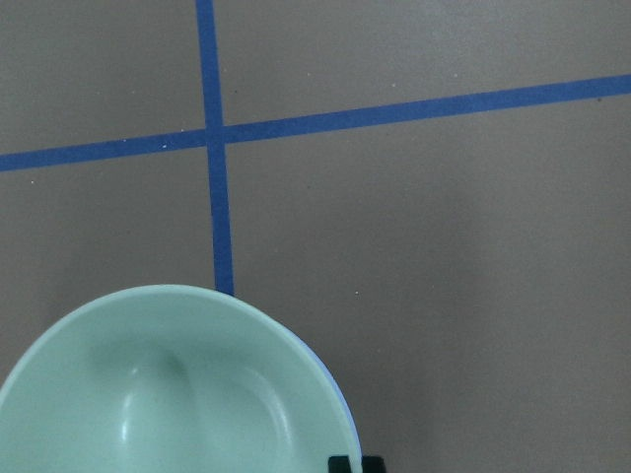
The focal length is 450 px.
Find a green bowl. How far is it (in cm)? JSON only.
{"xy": [159, 378], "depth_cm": 20.2}
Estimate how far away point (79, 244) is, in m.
0.25
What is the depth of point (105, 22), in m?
0.26
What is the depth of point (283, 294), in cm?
23.3
